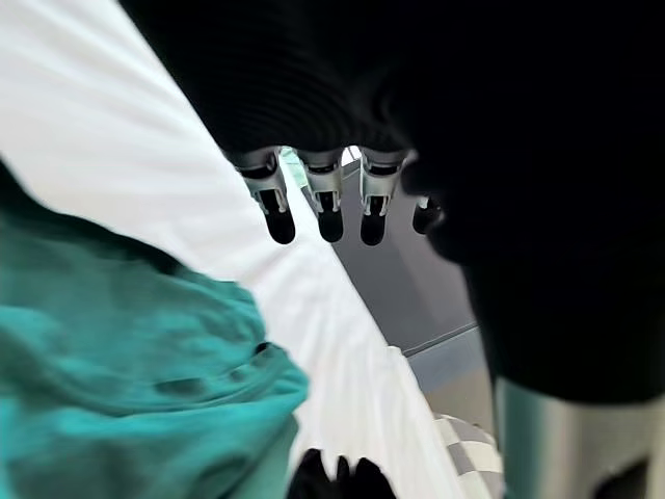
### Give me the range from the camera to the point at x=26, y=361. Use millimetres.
Somewhere near 121 millimeters.

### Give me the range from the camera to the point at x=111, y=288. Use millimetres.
It's about 177 millimeters away.

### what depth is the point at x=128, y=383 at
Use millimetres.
It's about 154 millimeters away.

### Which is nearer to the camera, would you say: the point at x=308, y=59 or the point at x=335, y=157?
Going with the point at x=308, y=59.

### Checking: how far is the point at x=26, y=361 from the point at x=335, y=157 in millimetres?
Roughly 145 millimeters in a straight line.

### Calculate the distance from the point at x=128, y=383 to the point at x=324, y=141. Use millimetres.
Close to 153 millimeters.

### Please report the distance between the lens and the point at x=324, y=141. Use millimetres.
82 millimeters.

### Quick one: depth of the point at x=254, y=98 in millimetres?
The camera is 72 millimeters from the point at x=254, y=98.

